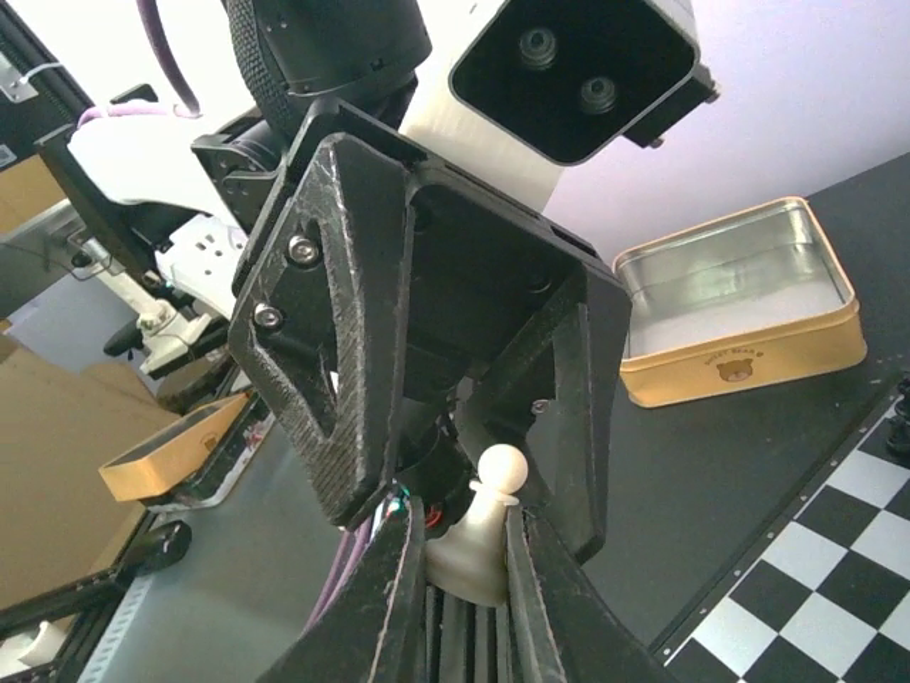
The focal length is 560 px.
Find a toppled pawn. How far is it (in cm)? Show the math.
Position in the image: (899, 440)
Endpoints: (897, 416), (897, 456)
Size in pixels = 456 − 416 = 40 px
True size ≈ 2.4 cm
Depth = focal length × true size ÷ size in pixels = 560 × 2.4 ÷ 40 = 33.6 cm
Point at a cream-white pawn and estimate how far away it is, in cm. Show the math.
Position in the image: (465, 561)
Endpoints: (462, 597), (487, 450)
Size in pixels = √((487 − 462)² + (597 − 450)²) = 149 px
True size ≈ 2.5 cm
Depth = focal length × true size ÷ size in pixels = 560 × 2.5 ÷ 149 = 9.4 cm
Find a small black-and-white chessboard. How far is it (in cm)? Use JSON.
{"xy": [814, 605], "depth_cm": 29.7}
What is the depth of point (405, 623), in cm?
6.0
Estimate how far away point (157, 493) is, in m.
0.700
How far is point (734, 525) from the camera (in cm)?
36.7
